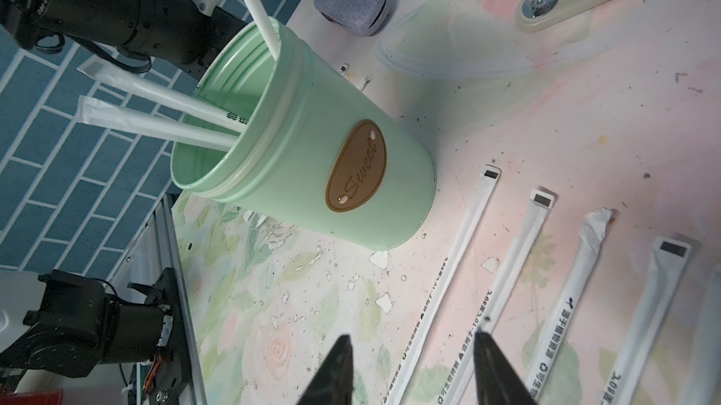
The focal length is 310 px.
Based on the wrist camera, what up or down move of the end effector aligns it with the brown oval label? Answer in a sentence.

In end-effector coordinates, the vertical delta from the gripper's pointing axis to the brown oval label is 0.4cm up.

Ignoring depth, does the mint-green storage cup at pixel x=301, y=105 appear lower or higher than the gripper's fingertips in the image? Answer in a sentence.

In the image, the mint-green storage cup at pixel x=301, y=105 appears higher than the gripper's fingertips.

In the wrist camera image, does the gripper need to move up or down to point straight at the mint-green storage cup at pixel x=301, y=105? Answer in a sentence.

To aim directly at the mint-green storage cup, the end effector must shift, in its own camera frame, up.

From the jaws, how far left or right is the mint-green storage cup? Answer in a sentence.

Lining my fingers up with the mint-green storage cup takes a sideways move of 5.4cm left.

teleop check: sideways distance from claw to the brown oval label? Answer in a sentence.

Laterally, the brown oval label lies away from the gripper tips by 3.0cm left.

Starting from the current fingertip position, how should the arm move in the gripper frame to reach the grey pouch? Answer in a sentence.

Your fingertips get to the grey pouch if you move the hand 7.4cm left, 9.3cm up and 38.5cm forward.

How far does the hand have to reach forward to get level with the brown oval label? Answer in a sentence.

For the fingertips to be even with the brown oval label, the arm must advance 11.1cm.

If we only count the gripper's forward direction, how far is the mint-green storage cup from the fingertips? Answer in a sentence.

Along the tool axis, the mint-green storage cup sits beyond the tool tip by 9.2cm.

